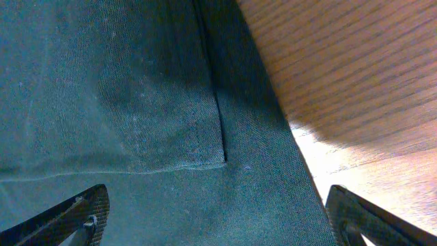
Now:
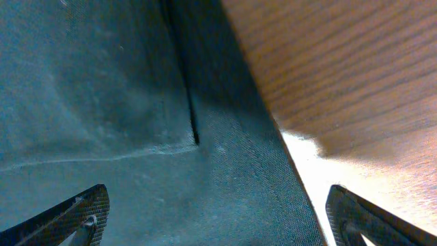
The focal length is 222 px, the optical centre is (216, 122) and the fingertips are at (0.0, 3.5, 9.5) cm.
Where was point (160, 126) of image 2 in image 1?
[193, 145]
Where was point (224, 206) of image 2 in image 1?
[246, 219]
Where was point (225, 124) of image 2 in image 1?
[252, 144]
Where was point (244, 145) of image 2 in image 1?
[268, 164]
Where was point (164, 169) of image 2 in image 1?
[192, 183]
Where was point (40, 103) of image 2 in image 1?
[81, 119]
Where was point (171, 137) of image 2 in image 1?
[203, 155]
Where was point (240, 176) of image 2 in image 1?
[263, 192]
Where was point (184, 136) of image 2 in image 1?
[215, 154]
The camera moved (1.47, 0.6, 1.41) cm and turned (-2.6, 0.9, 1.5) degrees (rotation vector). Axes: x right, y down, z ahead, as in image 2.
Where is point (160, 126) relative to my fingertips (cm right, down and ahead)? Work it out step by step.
Same point in image 1: (193, 145)
Lens distortion: small
Corrected for the turn = (193, 145) rotated by (2.6, -0.9, -1.5) degrees = (190, 136)
Disparity in x = 190 - 160 = 30 px
Pixels from centre = 190 - 216 = -26 px
Depth = (focal length × move right - pixels from centre × move ahead) / disparity = (222 × 1.47 - (-26) × 1.41) / 30 = (326.34 - (-36.66)) / 30 = 363 / 30 = 12.1 cm
Right of the camera = (x - centre x) × depth / focal length = (160 - 216) × 12.1 / 222 = -3.1 cm
Down from the camera = (y - centre y) × depth / focal length = (126 - 122) × 12.1 / 222 = 0.2 cm
From the fingertips = (right, down, depth) - fingertips = (-3.1, 0.2, 12.1) - (0.0, 3.5, 9.5) = (-3.1, -3.3, 2.6) cm
Between the fingers? no
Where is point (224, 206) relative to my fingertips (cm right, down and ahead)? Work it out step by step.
Same point in image 1: (246, 219)
Lens distortion: small
Corrected for the turn = (246, 219) rotated by (2.6, -0.9, -1.5) degrees = (244, 206)
Disparity in x = 244 - 224 = 20 px
Pixels from centre = 244 - 216 = 28 px
Depth = (focal length × move right - pixels from centre × move ahead) / disparity = (222 × 1.47 - 28 × 1.41) / 20 = (326.34 - 39.48) / 20 = 286.86 / 20 = 14.3 cm
Right of the camera = (x - centre x) × depth / focal length = (224 - 216) × 14.3 / 222 = 0.5 cm
Down from the camera = (y - centre y) × depth / focal length = (206 - 122) × 14.3 / 222 = 5.4 cm
From the fingertips = (right, down, depth) - fingertips = (0.5, 5.4, 14.3) - (0.0, 3.5, 9.5) = (0.5, 1.9, 4.8) cm
Between the fingers? no
